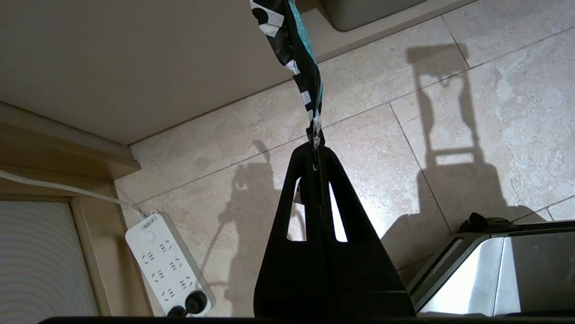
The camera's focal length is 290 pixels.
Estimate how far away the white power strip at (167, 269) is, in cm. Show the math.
Real size ≈ 9.3 cm
Opposite edges: (148, 280), (191, 256)
Size in pixels = √((191 − 148)² + (280 − 256)²) = 49 px
Distance from the camera = focal length × real size ÷ size in pixels = 290 × 9.3 ÷ 49 = 55.0 cm
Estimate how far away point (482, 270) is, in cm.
34.2
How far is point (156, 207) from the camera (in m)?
0.612
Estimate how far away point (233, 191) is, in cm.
61.3
